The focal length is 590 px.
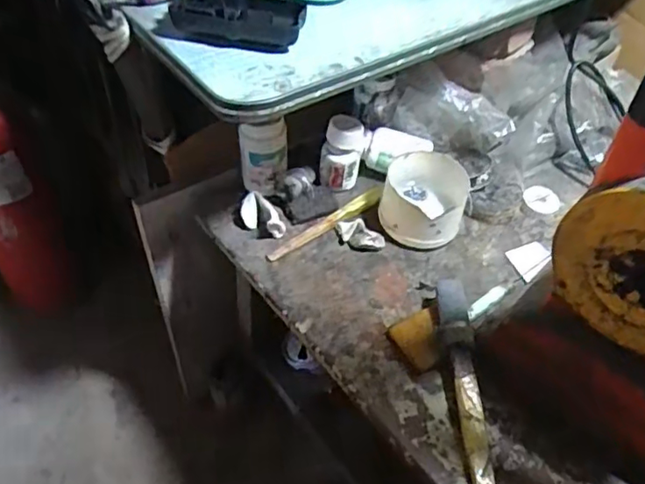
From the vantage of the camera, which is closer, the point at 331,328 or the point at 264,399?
the point at 331,328

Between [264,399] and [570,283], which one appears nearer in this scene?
[570,283]

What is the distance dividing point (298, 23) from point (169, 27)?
11.4cm

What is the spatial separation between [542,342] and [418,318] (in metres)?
0.12

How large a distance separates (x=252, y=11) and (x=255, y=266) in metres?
0.24

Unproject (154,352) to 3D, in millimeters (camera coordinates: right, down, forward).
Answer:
(-285, 187, 1016)

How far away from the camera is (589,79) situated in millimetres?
695

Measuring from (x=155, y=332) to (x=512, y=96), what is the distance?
2.253 feet

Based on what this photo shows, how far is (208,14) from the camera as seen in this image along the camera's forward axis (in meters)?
0.50

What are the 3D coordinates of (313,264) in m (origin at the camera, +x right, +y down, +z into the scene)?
(-0.009, 0.023, 0.596)

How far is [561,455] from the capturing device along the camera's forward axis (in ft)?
1.54

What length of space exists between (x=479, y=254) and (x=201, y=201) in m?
0.31

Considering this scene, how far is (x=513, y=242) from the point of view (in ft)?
2.09

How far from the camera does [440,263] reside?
611 millimetres

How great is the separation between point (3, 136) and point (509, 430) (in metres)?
0.71

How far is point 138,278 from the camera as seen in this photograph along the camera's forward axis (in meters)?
0.96

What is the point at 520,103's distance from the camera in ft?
2.19

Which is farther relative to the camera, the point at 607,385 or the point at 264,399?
the point at 264,399

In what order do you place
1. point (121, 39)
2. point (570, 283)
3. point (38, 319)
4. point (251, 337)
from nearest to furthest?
1. point (570, 283)
2. point (121, 39)
3. point (251, 337)
4. point (38, 319)

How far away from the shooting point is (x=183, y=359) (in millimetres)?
808

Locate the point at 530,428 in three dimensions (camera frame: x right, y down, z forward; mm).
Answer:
(173, 155, 481)

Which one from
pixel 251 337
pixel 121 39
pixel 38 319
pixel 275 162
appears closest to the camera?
pixel 121 39

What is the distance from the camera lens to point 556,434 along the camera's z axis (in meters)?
0.47
